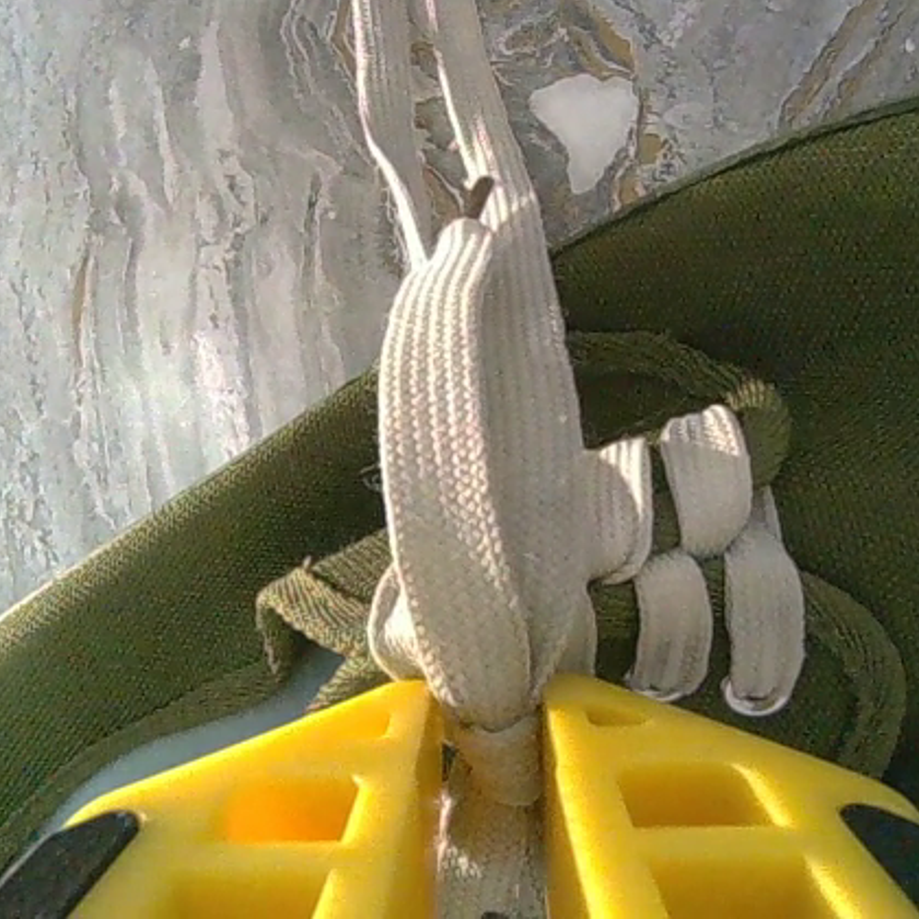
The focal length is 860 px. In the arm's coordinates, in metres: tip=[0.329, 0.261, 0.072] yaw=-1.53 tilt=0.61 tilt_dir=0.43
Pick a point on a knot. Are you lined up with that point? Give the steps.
Knot: pixel (504, 755)
Spot straight below the gripper: (489, 718)
Gap right in the image ≈ 0.004 m
Gap up in the image ≈ -0.001 m
Image right, in the arm's axes = (cos(yaw), sin(yaw)) = (cos(-1.53), sin(-1.53)) = (0.041, -0.999)
Image up, in the arm's axes = (-sin(yaw), cos(yaw)) = (0.999, 0.041)
Move = gap right * image right + gap up * image up = 0.004 * (0.041, -0.999) + (-0.001) * (0.999, 0.041) = (-0.001, -0.004) m
Target = tip + move = (0.329, 0.261) + (-0.001, -0.004) = (0.328, 0.257) m
Length of the move = sqrt((-0.001)^2 + (-0.004)^2) = 0.004 m
Lined up (within 0.02 m)? 0.004 < 0.02, so yes
